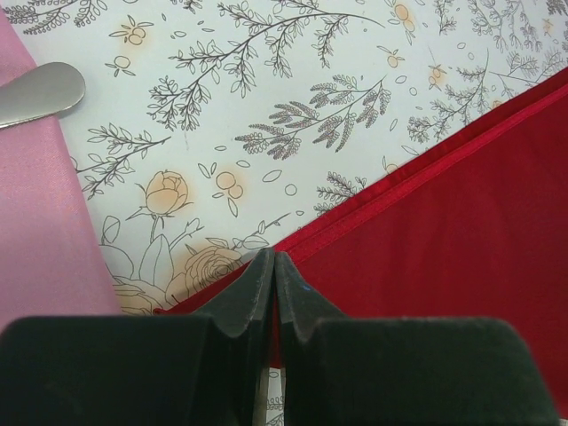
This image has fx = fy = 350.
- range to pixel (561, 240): 26.4 centimeters
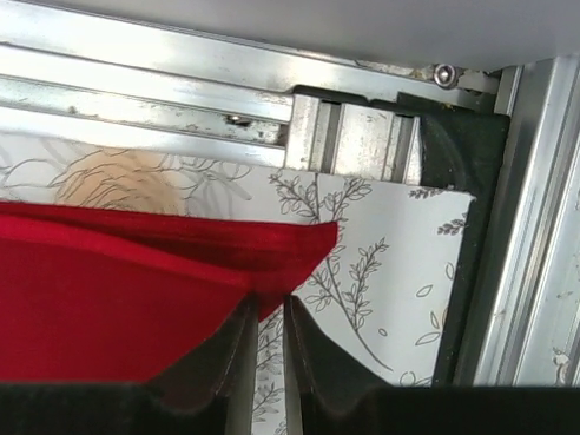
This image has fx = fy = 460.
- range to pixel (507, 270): 18.2 centimeters
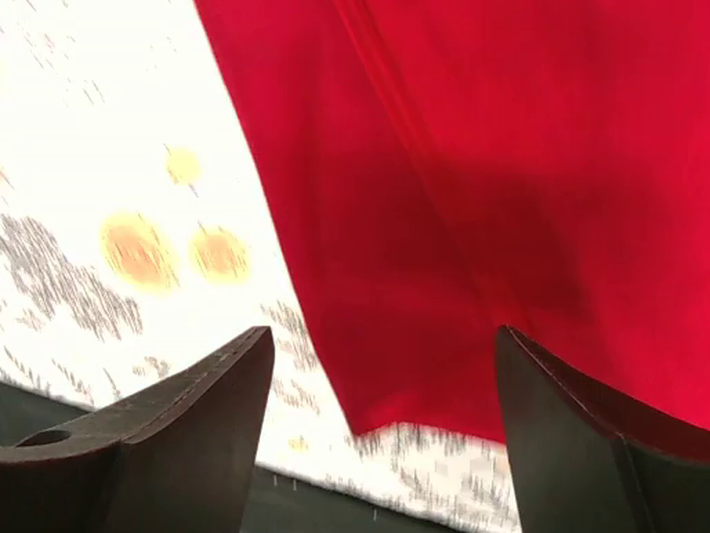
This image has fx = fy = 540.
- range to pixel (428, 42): 14.8 centimeters
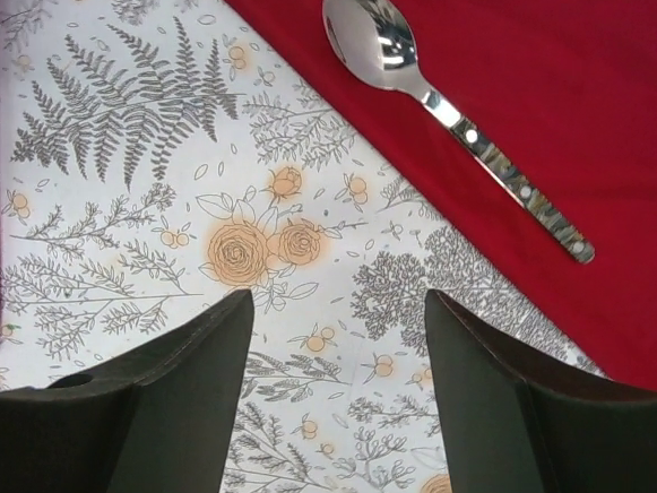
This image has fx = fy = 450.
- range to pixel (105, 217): 29.7 centimeters
